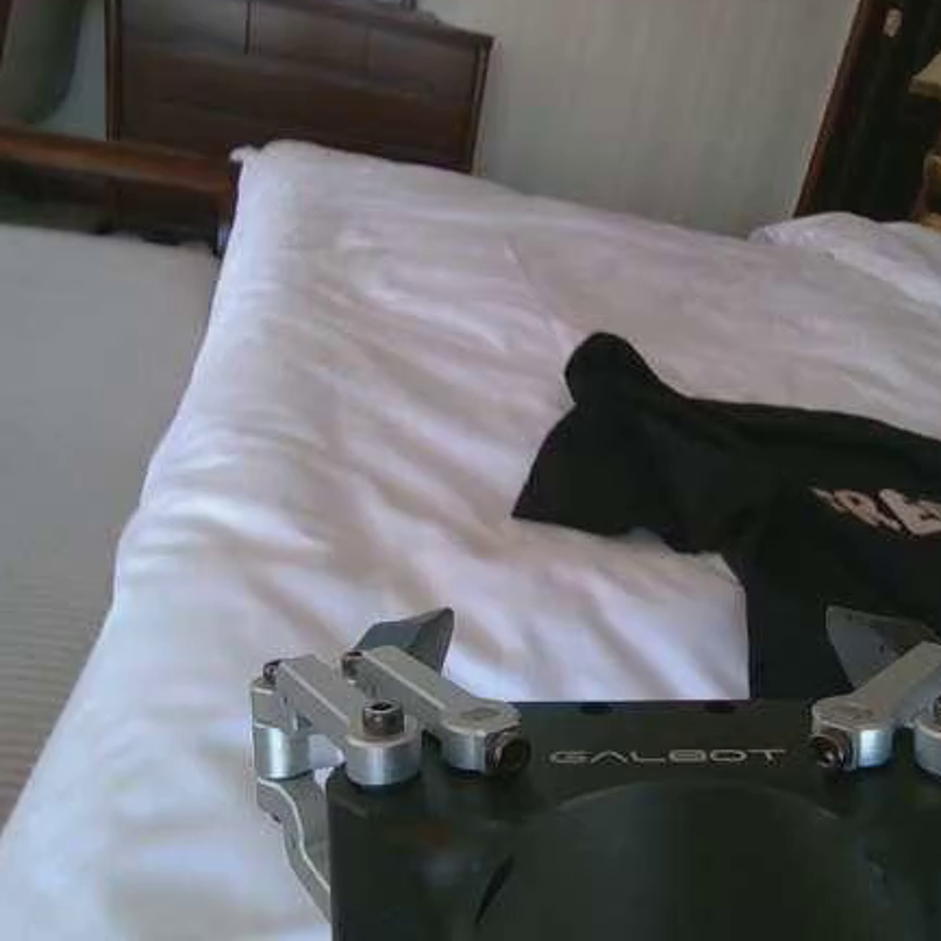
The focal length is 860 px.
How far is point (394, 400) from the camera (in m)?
0.639
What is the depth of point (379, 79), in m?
2.815
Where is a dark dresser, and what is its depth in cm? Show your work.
Position in the image: (227, 59)
Opposite edges: (107, 43), (481, 101)
Apparent size = sqrt((481 - 107)^2 + (101 - 43)^2) = 378 px
Physical size: about 114.4 cm
Distance = focal length * physical size / apparent size = 860 * 114.4 / 378 = 260.3 cm
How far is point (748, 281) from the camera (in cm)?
126.2
